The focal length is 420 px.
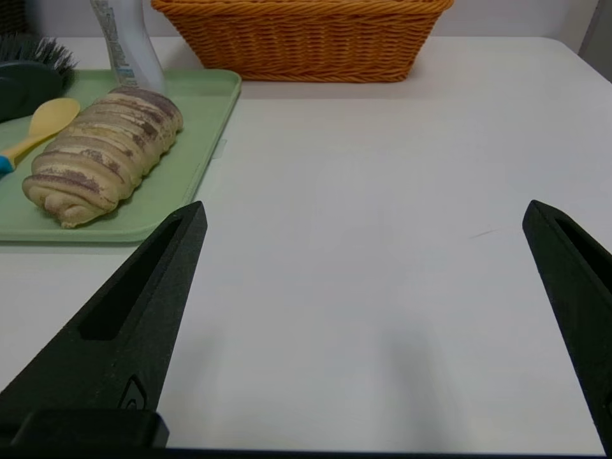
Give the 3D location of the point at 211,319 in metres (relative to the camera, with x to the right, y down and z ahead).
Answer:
(-0.050, 0.048, 0.224)

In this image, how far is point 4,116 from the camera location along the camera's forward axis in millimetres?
398

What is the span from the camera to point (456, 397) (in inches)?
7.30

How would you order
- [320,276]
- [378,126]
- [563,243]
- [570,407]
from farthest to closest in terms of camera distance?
1. [378,126]
2. [320,276]
3. [570,407]
4. [563,243]

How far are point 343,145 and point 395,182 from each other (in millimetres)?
65

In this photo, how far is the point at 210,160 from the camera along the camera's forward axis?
338mm

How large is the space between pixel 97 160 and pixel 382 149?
0.693 feet

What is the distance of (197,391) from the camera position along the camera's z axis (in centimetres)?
19.5

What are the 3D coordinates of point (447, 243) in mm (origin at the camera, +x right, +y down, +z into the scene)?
(90, 9, 258)

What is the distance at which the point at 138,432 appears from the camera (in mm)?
56

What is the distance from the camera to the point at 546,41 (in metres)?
0.53

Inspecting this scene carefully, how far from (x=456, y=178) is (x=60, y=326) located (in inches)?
10.82

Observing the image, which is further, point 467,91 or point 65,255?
point 467,91

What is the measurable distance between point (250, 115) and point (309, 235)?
17.4 cm

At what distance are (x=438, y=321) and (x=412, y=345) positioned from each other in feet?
0.07

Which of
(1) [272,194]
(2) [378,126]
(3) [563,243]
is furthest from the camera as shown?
(2) [378,126]

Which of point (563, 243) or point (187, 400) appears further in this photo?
point (187, 400)

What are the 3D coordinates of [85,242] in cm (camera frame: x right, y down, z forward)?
(-14.1, 0.8, 27.1)

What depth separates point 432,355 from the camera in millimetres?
202

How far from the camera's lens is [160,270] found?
0.09 m

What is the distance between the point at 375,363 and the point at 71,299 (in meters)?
0.17

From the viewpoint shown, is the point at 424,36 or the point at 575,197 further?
the point at 424,36

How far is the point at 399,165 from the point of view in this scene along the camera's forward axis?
32.5 centimetres
